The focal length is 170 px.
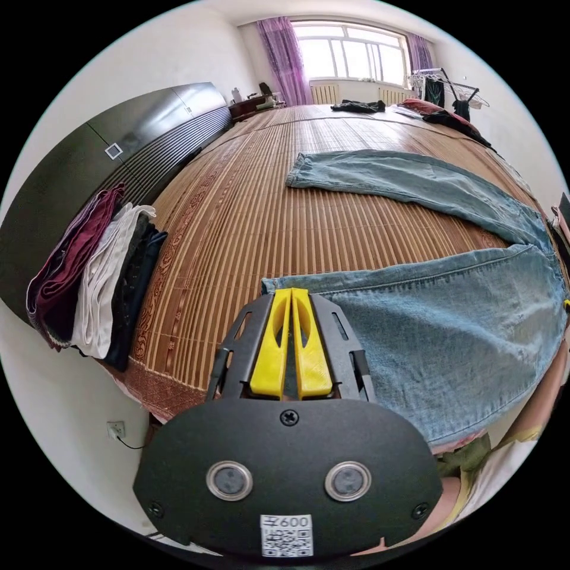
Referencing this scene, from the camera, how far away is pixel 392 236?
0.867 feet

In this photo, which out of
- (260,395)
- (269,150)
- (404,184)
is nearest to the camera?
(260,395)

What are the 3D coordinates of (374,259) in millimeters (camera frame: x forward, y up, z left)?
(253, 53, -142)

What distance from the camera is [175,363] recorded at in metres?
0.24

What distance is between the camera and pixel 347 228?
29.3 centimetres

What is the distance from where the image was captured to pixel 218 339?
0.809ft

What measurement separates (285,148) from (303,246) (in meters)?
0.53

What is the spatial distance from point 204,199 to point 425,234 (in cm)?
59.8

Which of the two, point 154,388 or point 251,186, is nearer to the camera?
point 154,388

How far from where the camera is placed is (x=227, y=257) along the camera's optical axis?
318 mm

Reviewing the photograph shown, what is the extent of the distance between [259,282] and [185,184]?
75.8cm

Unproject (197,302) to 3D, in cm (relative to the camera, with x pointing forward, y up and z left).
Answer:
(28.6, -2.0, 16.7)

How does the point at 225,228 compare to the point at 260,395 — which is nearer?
the point at 260,395

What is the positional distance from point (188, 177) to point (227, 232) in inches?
26.57

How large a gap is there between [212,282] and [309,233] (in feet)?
0.67

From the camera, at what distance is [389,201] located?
30.6cm

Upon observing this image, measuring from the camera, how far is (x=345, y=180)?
0.35 meters

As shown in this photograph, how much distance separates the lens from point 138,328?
304 millimetres

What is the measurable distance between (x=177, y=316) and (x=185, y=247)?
0.603ft

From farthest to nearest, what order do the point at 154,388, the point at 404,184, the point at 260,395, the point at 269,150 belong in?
the point at 269,150, the point at 404,184, the point at 154,388, the point at 260,395

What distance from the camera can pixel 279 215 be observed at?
0.34 m

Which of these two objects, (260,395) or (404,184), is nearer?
(260,395)

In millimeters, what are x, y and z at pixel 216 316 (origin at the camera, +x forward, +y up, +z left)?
(266, -42, 119)
